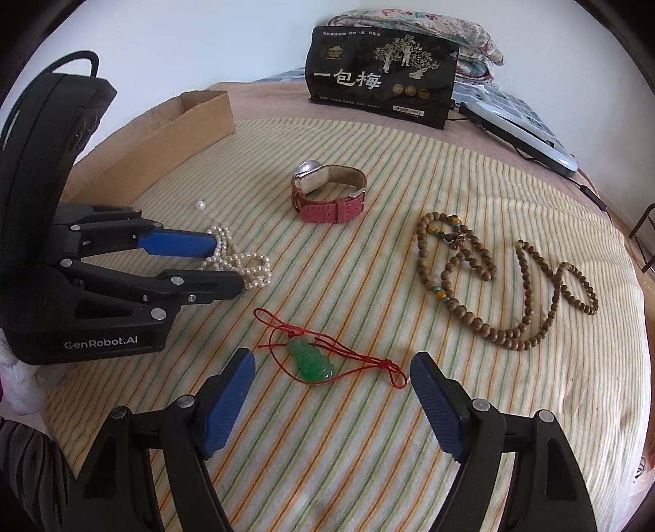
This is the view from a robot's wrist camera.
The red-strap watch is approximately 0.05 m in width.
